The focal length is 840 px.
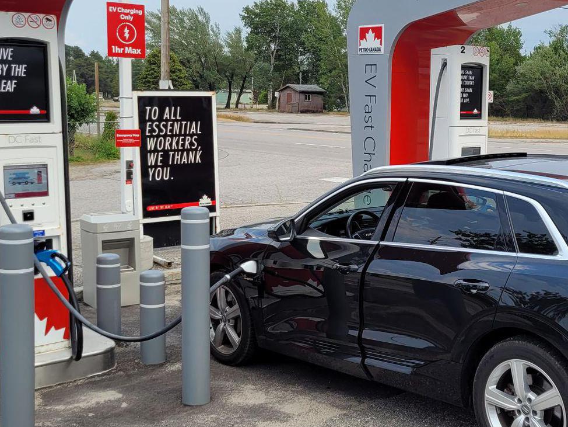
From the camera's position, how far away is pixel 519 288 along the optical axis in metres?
4.05

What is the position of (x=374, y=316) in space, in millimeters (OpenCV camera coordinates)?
(531, 602, 4904)

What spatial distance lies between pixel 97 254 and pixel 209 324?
10.1ft

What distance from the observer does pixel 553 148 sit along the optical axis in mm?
29843

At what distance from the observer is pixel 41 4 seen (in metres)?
6.55

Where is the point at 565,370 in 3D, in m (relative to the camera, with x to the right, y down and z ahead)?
(1.33, 0.74, 3.87)

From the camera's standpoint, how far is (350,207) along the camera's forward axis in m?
5.40

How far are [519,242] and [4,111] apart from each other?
352 centimetres

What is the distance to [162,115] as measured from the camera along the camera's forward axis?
10.2 metres

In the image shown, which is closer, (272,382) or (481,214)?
(481,214)

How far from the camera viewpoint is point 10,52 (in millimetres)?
5814

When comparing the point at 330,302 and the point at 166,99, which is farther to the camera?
the point at 166,99

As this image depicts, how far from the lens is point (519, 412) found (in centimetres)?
412

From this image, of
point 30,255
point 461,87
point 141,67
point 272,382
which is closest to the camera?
point 30,255

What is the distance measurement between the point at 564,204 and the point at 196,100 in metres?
6.81

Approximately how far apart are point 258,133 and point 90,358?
112ft

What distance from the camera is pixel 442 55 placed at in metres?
9.27

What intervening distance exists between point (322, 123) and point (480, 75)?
46.1 meters

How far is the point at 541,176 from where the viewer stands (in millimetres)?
4496

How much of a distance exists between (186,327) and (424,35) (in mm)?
5342

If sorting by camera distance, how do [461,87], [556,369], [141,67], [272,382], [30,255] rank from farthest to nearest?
[141,67] → [461,87] → [272,382] → [30,255] → [556,369]

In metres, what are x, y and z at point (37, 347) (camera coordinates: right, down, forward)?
(-1.68, 0.92, 6.07)

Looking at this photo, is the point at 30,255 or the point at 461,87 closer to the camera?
the point at 30,255
